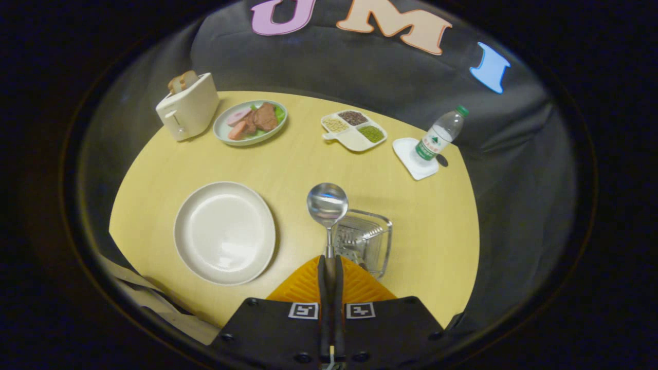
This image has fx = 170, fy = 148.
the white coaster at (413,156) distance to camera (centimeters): 42.6
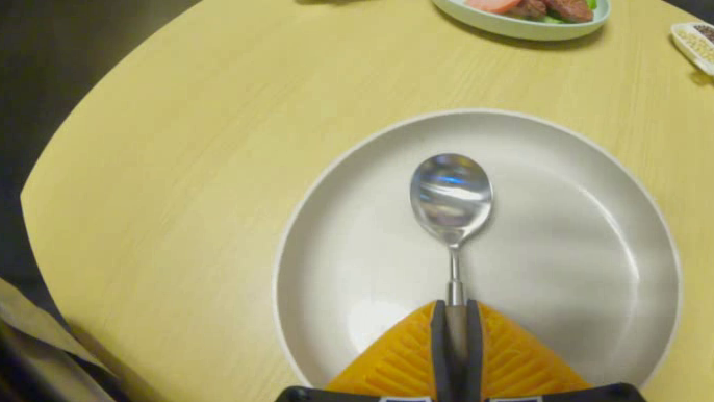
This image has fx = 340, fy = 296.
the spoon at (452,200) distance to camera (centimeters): 17.2
